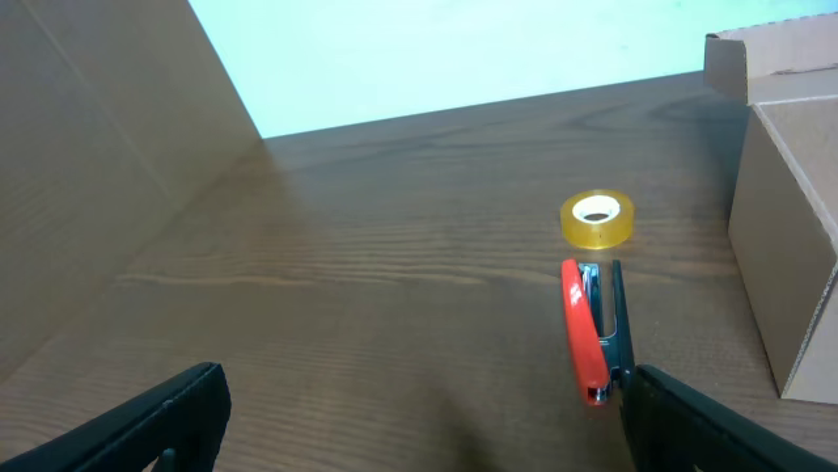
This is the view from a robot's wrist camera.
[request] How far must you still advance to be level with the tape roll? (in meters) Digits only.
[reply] 0.246
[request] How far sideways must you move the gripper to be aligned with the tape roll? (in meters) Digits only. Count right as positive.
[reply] 0.142
